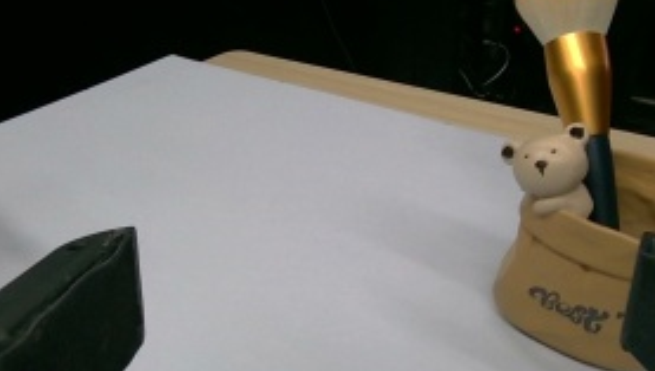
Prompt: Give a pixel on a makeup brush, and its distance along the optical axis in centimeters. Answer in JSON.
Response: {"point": [575, 55], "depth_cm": 22}

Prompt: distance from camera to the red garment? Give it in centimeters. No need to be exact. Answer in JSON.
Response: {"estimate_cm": null}

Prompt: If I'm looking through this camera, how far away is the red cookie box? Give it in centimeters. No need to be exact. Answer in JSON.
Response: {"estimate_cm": null}

